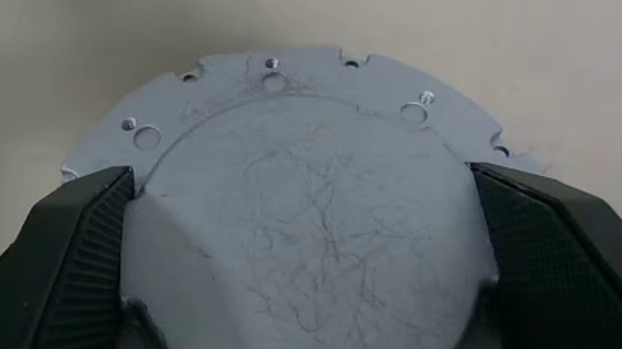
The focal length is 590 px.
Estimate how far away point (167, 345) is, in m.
0.082
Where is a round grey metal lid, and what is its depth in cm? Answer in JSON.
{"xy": [309, 264], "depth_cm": 8.7}
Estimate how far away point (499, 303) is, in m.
0.085
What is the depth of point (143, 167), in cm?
10.2
